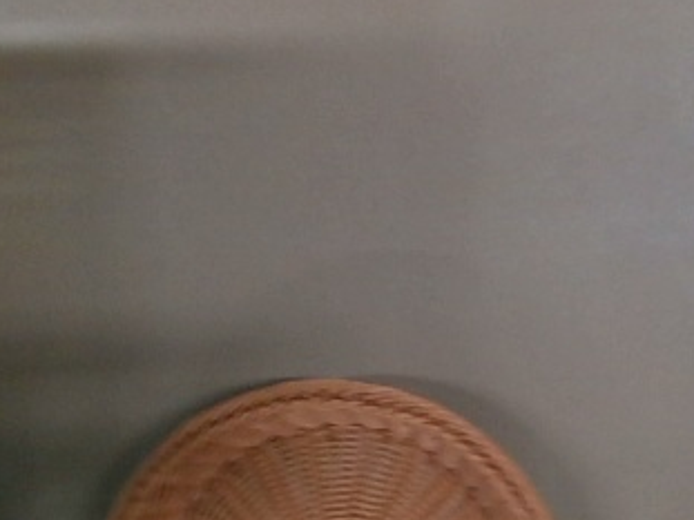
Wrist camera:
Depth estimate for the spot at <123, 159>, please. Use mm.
Close to 592 mm.

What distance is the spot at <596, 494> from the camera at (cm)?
The spot at <596, 494> sits about 56.1 cm away.

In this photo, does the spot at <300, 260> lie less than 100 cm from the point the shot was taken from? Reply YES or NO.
YES.

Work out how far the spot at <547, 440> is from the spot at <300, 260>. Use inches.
Estimated: 8.0 in.

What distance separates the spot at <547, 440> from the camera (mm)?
It's about 564 mm away.

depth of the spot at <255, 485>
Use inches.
The spot at <255, 485> sits about 22.7 in away.

